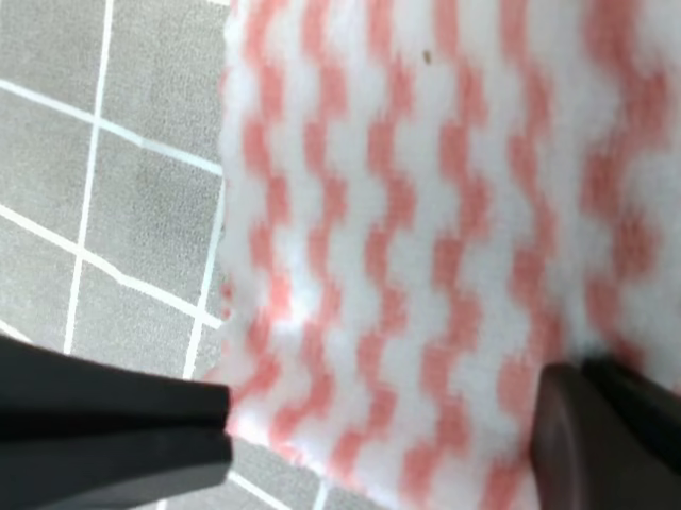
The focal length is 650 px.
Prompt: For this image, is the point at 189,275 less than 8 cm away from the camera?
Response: No.

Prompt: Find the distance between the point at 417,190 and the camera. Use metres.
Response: 0.144 m.

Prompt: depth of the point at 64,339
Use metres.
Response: 0.202 m.

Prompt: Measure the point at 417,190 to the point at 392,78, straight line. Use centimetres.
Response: 2.5 cm.

